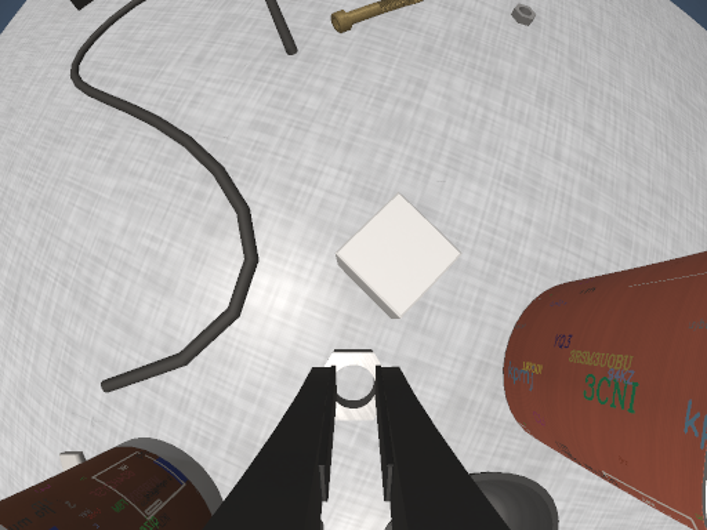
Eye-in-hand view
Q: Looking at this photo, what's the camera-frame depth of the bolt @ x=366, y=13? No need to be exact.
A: The depth is 157 mm.
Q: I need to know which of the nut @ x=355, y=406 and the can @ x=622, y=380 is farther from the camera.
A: Probably the nut.
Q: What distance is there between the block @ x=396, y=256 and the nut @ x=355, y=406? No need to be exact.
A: Best guess: 58 mm.
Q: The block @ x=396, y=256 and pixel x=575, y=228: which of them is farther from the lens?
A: The farther one is pixel x=575, y=228.
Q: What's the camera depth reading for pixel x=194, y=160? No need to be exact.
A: About 153 mm from the camera.
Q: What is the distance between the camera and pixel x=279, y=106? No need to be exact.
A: Maybe 157 mm.
